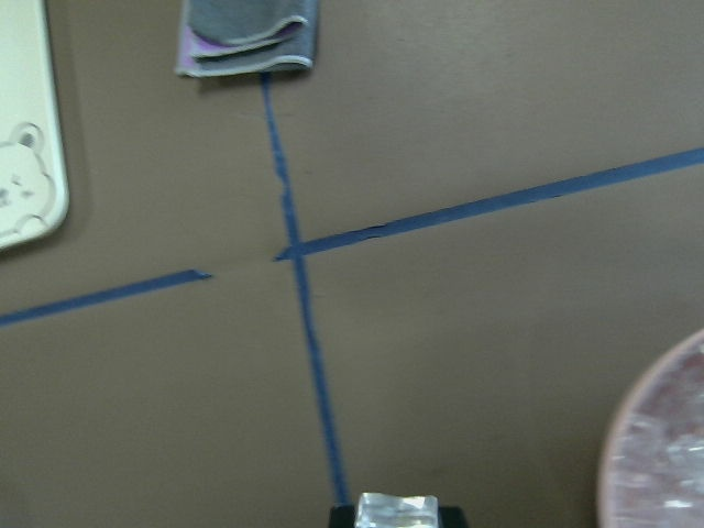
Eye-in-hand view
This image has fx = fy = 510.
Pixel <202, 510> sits four hundred seven millimetres from the camera.
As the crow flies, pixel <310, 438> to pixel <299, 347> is sixty-nine millimetres.
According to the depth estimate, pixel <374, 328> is three hundred seventy-six millimetres from the camera.
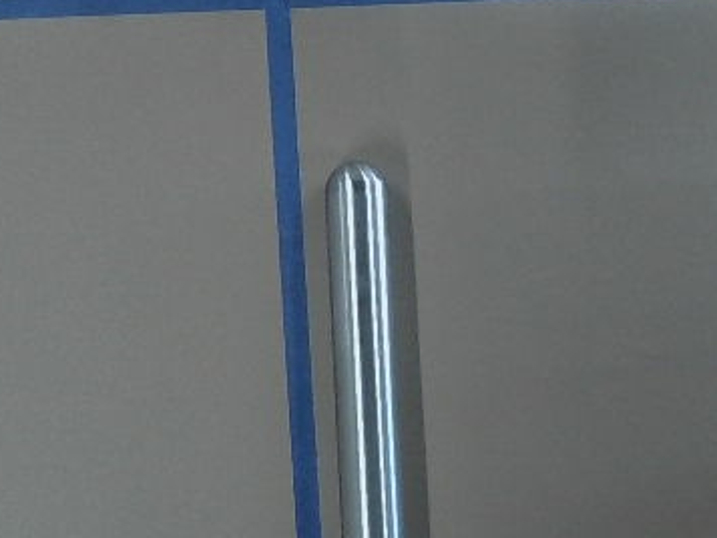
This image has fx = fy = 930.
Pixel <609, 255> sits three hundred eighty-five millimetres from the camera.
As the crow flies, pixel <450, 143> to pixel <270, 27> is eighty-five millimetres.
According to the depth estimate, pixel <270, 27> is three hundred sixty-seven millimetres from the camera.
